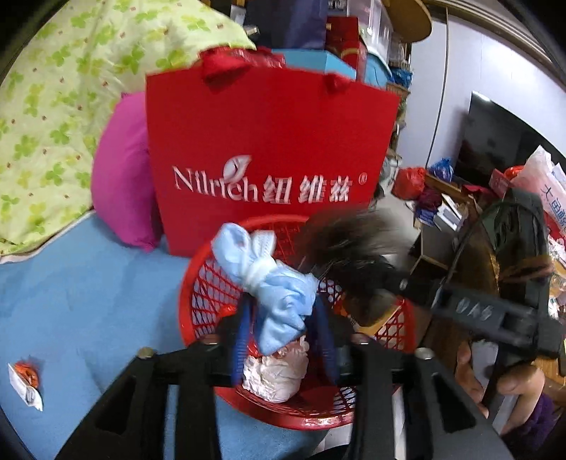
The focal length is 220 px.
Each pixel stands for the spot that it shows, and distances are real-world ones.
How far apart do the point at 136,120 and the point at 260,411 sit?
50.1 centimetres

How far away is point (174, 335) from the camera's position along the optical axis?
26.8 cm

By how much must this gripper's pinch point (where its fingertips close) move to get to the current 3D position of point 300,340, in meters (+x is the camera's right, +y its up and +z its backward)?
(0.017, -0.057, -0.059)

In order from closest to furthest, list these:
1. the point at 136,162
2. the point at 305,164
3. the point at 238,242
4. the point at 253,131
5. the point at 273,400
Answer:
the point at 238,242, the point at 273,400, the point at 253,131, the point at 305,164, the point at 136,162

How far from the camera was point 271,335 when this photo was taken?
10.8 centimetres

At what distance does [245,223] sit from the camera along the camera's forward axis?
0.255m

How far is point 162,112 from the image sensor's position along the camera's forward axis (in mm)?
206

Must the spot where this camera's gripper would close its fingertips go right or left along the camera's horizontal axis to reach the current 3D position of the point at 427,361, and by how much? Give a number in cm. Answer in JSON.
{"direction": "right", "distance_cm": 5.2}

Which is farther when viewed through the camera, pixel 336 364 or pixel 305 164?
pixel 305 164

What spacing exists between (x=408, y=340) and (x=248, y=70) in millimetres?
314

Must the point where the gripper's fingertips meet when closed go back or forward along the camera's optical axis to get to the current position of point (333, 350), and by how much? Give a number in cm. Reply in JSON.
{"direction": "back", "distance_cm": 5.8}

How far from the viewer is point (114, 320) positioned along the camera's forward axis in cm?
25.7

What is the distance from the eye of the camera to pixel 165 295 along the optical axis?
0.321 metres

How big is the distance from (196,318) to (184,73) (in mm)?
258

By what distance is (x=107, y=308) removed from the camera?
10.56 inches

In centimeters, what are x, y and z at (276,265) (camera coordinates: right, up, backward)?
(-0.3, -1.3, -12.1)

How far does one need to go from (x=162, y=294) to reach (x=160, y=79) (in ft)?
1.064

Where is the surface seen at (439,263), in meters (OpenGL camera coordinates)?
(0.698, -0.092, -0.781)

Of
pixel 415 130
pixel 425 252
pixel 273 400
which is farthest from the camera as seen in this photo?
pixel 415 130

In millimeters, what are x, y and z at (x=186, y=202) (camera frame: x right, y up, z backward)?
(-143, 60, -296)

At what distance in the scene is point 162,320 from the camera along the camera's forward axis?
0.932ft

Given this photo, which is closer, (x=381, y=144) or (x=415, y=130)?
(x=381, y=144)

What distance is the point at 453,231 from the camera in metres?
1.274

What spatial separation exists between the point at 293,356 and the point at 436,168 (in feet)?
7.140

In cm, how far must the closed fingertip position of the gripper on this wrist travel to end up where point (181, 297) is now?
9.5

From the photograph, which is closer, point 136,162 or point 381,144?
point 381,144

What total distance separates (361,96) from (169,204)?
30.9 centimetres
